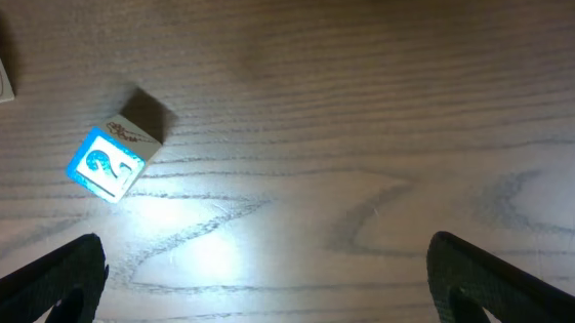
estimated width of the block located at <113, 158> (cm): 3.0
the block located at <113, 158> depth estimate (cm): 15.5
